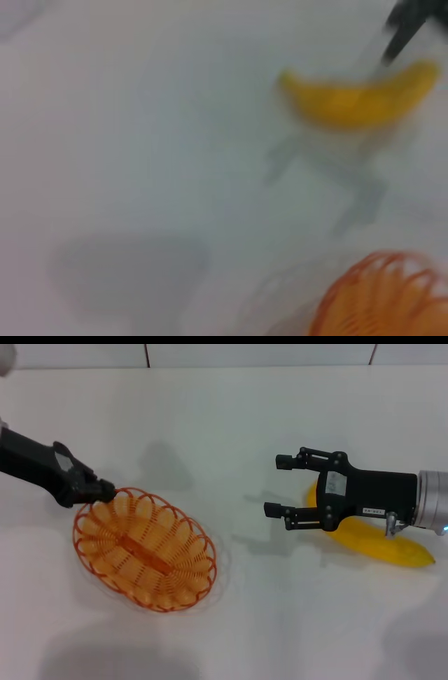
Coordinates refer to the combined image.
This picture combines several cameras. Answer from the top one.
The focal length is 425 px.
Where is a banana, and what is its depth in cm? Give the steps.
Position in the image: (357, 98)
Endpoints: (293, 103), (428, 91)
Size in the image = √((428 - 293)² + (103 - 91)²) = 136 px
True size ≈ 14.8 cm
Depth = focal length · true size / size in the image = 425 · 14.8 / 136 = 46.2 cm
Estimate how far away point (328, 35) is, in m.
0.534
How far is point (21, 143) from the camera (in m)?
0.381
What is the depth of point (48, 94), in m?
0.421
